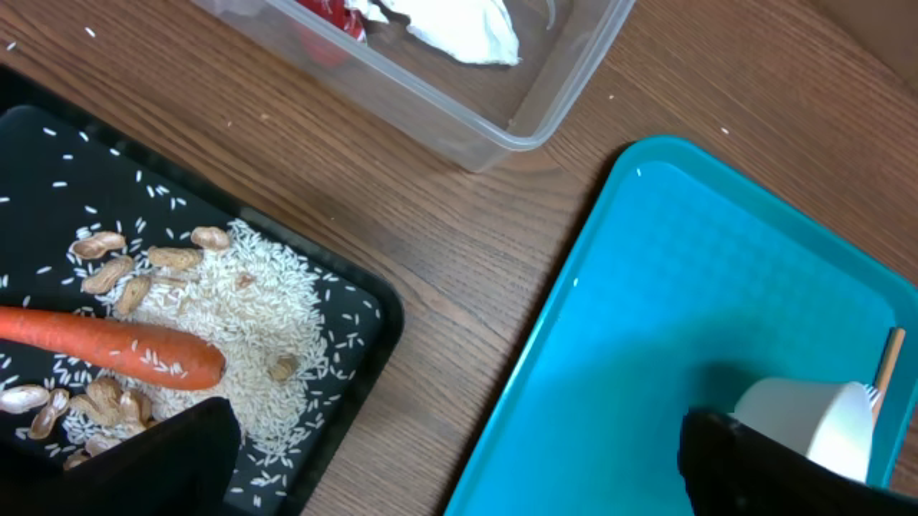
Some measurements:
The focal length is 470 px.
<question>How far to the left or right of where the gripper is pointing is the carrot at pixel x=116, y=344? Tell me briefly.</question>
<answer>Maybe 187mm left.</answer>
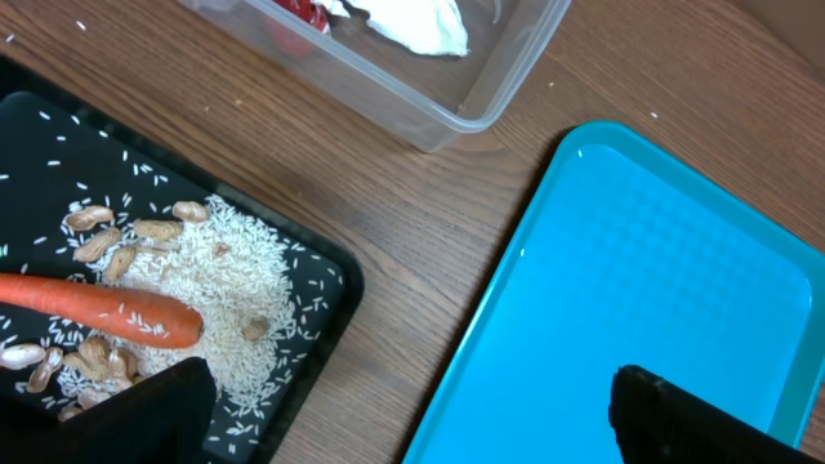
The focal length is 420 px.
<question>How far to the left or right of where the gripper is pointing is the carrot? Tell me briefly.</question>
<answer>Maybe 186mm left.</answer>
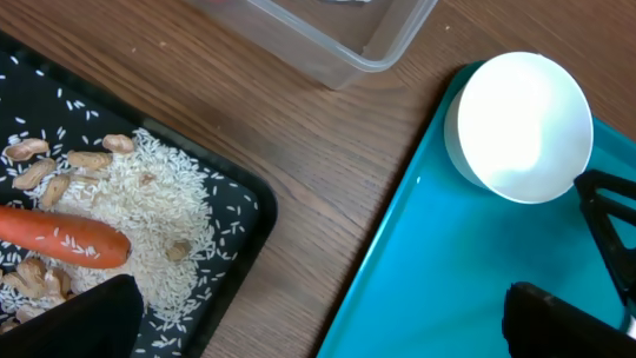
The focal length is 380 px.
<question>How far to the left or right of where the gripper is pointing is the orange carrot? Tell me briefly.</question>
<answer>Maybe 188mm left.</answer>
